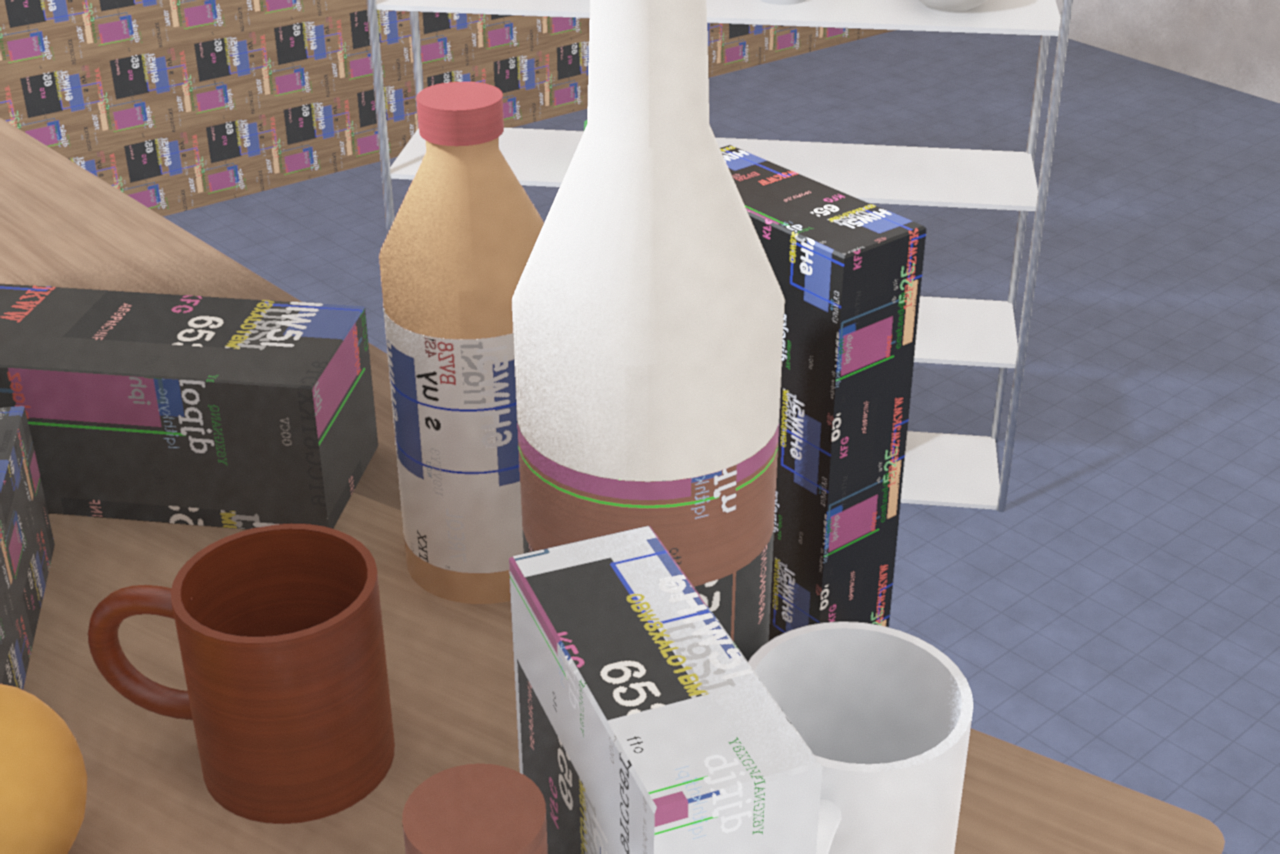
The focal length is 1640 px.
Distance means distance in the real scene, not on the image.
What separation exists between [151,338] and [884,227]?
0.337 m

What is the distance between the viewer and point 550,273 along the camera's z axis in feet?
1.429

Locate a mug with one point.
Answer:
[270, 694]

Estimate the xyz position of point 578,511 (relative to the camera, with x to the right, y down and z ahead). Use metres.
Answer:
(-0.017, 0.023, 0.455)

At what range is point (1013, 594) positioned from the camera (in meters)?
2.021

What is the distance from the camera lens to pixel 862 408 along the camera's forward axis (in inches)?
20.26

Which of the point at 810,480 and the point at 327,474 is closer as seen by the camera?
the point at 810,480

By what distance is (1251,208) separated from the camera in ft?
10.049

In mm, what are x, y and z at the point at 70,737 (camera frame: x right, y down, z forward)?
(-177, 97, 510)

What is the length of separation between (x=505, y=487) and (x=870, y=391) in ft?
0.547

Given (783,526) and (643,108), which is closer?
(643,108)

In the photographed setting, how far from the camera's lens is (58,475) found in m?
0.690

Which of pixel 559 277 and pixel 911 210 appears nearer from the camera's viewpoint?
pixel 559 277

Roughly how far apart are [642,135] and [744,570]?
0.433 feet

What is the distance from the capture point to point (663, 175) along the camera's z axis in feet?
1.377

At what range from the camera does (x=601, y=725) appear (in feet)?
1.104

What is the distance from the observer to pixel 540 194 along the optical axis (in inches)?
123.11

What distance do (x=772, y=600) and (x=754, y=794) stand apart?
0.806ft
